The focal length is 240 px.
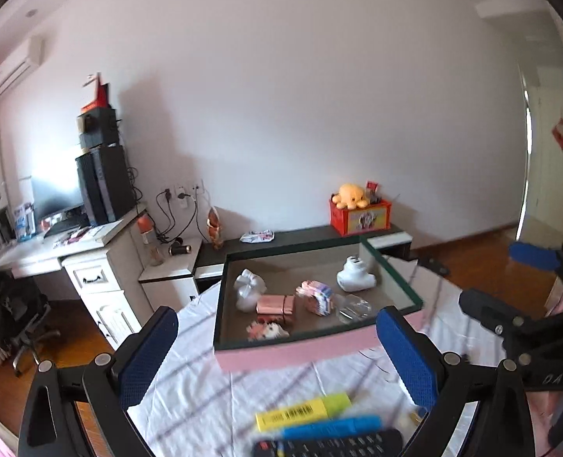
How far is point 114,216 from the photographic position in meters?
0.946

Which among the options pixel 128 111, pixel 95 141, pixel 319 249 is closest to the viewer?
pixel 319 249

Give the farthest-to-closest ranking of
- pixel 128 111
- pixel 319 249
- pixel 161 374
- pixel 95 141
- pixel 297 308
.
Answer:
1. pixel 128 111
2. pixel 95 141
3. pixel 319 249
4. pixel 297 308
5. pixel 161 374

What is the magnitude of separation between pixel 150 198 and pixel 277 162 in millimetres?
779

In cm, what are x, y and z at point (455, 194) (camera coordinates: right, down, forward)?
(146.8, -29.8, 162.1)

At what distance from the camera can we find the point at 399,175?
1482mm

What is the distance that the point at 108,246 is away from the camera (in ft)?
2.713

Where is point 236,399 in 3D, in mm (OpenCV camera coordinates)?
(-52, 202, 229)

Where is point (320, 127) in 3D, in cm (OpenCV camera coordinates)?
(22.9, -59.0, 130.0)

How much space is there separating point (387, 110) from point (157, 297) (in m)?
1.743

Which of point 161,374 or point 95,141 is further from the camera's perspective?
point 95,141

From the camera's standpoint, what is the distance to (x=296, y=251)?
1.561 ft

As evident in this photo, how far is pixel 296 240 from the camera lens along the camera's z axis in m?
1.334

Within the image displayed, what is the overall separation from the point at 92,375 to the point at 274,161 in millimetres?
1348

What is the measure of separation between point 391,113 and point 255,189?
1021 millimetres

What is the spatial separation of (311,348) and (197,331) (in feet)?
0.611

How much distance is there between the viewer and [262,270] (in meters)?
0.477

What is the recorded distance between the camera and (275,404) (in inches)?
8.66

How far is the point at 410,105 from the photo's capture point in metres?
1.323

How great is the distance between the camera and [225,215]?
54.55 inches

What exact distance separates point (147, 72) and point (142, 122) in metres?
0.315

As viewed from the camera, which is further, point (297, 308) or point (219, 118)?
point (219, 118)

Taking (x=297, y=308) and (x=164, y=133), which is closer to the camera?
(x=297, y=308)
